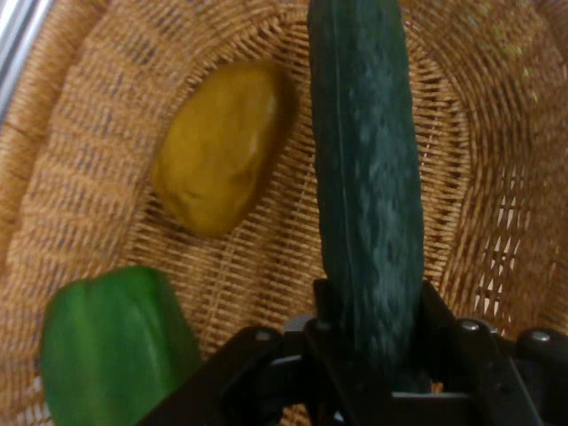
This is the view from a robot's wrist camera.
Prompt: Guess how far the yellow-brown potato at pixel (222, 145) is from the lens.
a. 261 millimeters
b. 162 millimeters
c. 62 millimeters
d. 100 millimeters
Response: a

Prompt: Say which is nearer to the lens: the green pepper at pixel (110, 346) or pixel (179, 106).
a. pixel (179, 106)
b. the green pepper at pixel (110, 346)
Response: b

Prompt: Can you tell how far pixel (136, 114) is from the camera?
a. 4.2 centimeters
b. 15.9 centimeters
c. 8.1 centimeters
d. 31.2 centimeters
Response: d

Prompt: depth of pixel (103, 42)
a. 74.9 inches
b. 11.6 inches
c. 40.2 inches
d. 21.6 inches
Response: b

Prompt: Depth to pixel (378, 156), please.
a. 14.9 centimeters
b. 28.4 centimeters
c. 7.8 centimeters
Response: a

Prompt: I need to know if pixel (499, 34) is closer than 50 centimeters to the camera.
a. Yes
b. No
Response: a

